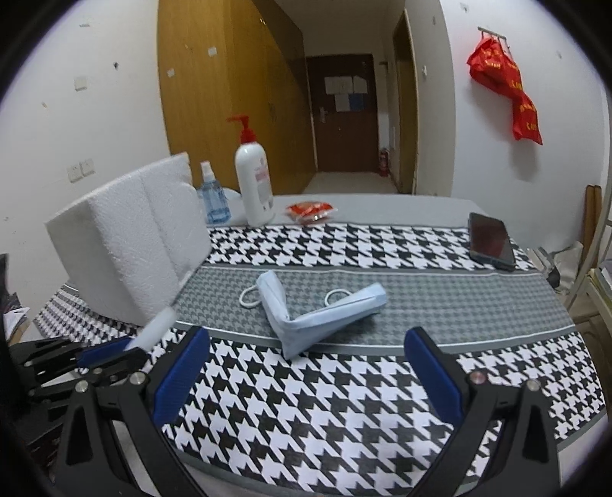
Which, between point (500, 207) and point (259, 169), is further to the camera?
point (500, 207)

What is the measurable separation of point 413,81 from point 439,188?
61.22 inches

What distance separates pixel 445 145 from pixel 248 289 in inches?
55.34

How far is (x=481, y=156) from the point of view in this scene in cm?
92.3

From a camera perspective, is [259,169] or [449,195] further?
[449,195]

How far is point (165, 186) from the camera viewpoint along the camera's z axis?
23.5cm

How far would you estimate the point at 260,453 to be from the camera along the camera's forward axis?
0.385ft

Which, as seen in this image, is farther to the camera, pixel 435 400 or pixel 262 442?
pixel 262 442

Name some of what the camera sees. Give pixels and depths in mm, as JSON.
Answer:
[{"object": "red packet", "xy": [310, 210], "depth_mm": 391}, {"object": "mask", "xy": [317, 314], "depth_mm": 167}, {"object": "white pump bottle", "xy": [254, 179], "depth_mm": 363}, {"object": "table", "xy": [383, 206], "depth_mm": 436}, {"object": "black phone", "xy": [491, 241], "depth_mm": 274}, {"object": "small blue spray bottle", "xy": [214, 198], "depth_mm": 432}]

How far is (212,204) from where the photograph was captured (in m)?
0.44

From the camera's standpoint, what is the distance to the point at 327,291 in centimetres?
25.2

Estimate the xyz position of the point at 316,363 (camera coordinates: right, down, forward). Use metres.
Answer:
(0.008, 0.085, 0.181)

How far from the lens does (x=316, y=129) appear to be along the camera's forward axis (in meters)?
3.38

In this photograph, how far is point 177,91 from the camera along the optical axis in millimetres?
1111

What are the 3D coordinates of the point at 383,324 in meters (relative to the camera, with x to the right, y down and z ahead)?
(0.072, 0.060, 0.206)

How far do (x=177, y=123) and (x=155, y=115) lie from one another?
0.19 meters

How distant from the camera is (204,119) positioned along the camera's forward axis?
4.026ft

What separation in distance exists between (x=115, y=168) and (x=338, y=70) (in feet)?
11.11
